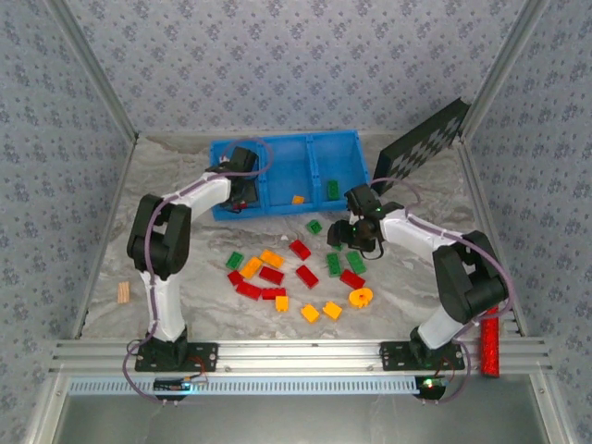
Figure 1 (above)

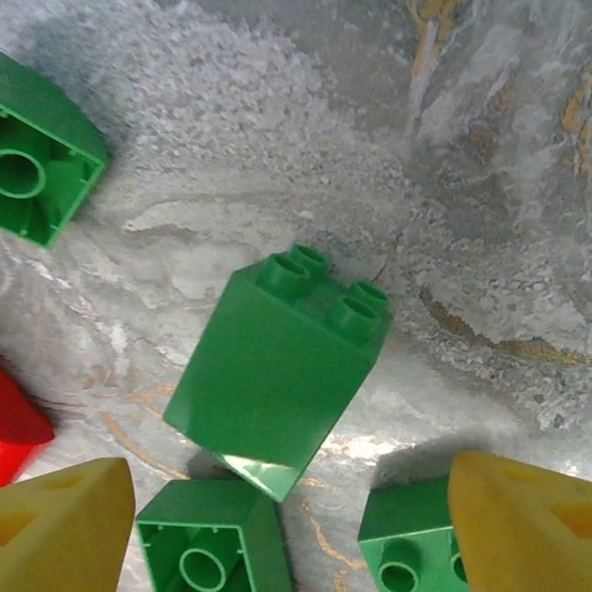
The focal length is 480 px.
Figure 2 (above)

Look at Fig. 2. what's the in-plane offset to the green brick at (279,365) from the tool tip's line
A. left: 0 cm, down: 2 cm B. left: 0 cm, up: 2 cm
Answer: B. left: 0 cm, up: 2 cm
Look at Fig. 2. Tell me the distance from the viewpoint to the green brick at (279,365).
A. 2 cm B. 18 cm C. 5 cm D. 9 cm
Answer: D. 9 cm
